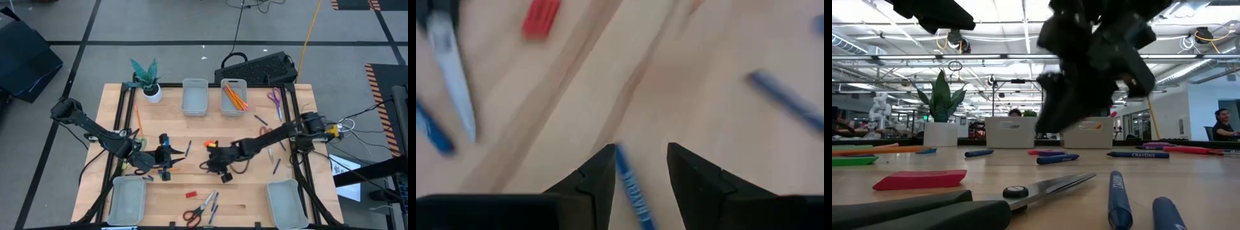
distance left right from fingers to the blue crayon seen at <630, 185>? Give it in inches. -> left: 0.2 inches
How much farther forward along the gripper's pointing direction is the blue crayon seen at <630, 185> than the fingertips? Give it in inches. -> 0.6 inches
